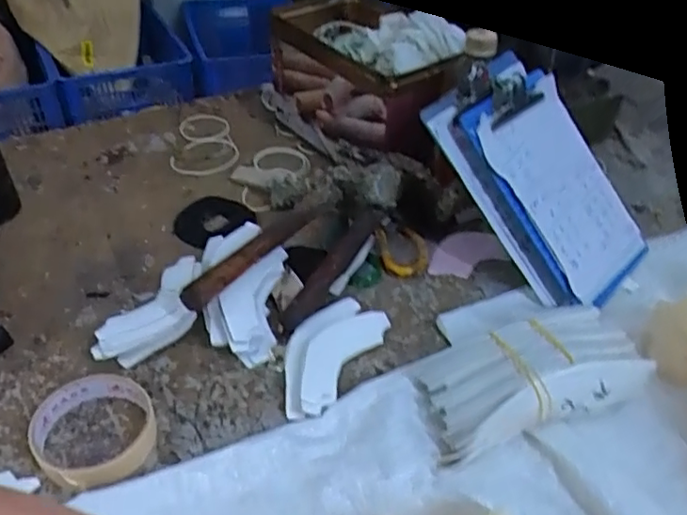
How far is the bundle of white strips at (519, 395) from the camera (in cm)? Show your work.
Edges: (433, 420), (632, 343)
Real size: about 17.1 cm
Size in the image = sqrt((632 - 433)^2 + (420 - 343)^2) = 213 px
Focal length: about 600 px
Depth = focal length * real size / size in the image = 600 * 17.1 / 213 = 48.2 cm
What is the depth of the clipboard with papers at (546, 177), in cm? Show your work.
Edges: (455, 89), (594, 305)
Real size: about 25.8 cm
Size in the image = sqrt((594 - 455)^2 + (305 - 89)^2) = 257 px
Depth = focal length * real size / size in the image = 600 * 25.8 / 257 = 60.2 cm
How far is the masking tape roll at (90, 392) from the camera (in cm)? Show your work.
Edges: (27, 432), (157, 432)
Real size: about 9.6 cm
Size in the image = 157 - 27 = 130 px
Depth = focal length * real size / size in the image = 600 * 9.6 / 130 = 44.3 cm
